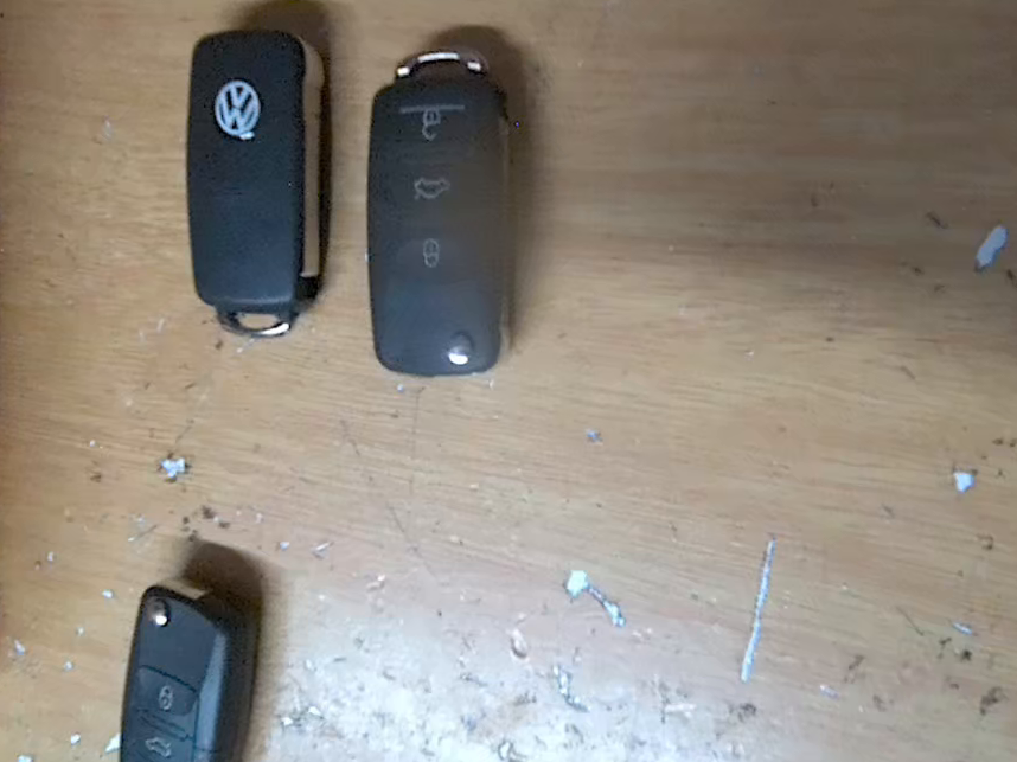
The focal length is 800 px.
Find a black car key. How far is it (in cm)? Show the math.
Position in the image: (435, 120)
Edges: (368, 214), (507, 212)
Size in the image = sqrt((507 - 368)^2 + (214 - 212)^2) = 139 px
Actual size: about 3.2 cm
Depth = focal length * actual size / size in the image = 800 * 3.2 / 139 = 18.4 cm
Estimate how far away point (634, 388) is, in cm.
18.4
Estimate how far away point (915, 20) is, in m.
0.16
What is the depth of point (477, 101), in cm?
17.4
